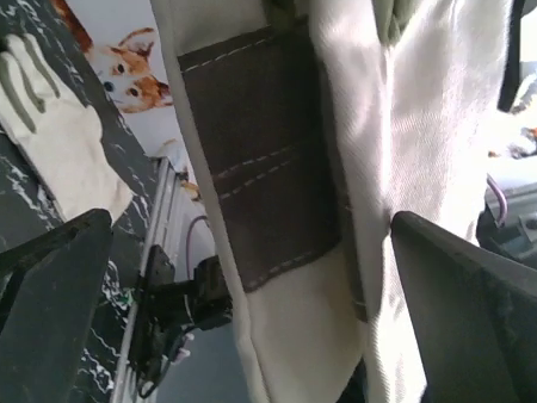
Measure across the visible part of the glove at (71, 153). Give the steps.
Real size: about 24.7 cm
Opposite edges: (5, 53), (115, 220)
Apparent size = sqrt((115 - 5)^2 + (220 - 53)^2) = 200 px
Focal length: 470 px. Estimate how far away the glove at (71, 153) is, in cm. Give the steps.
Distance = focal length * real size / apparent size = 470 * 24.7 / 200 = 58.0 cm
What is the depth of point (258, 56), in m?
0.12
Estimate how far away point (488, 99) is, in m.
0.17
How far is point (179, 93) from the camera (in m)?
0.11
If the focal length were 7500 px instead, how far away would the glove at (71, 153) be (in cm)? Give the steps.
Distance = focal length * real size / apparent size = 7500 * 24.7 / 200 = 926.2 cm
